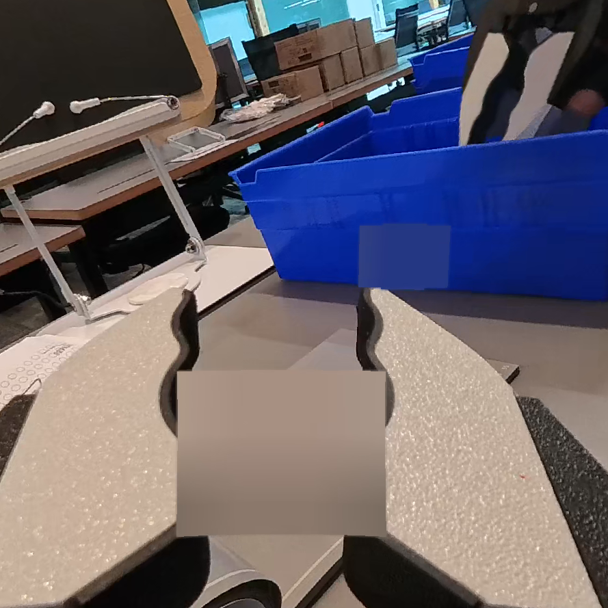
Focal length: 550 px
range to pixel (197, 563) (inches):
2.8
spatial distance pixel (197, 563) to pixel (125, 149) (inches):
107.0
pixel (542, 194) distance from viewpoint (inches):
12.5
depth reading for pixel (125, 149) (inches):
100.7
farther item, pixel (121, 269) vs pixel (170, 322):
pixel (121, 269)
pixel (546, 158) observed depth (inches):
12.0
camera depth of pixel (68, 331) (inches):
20.3
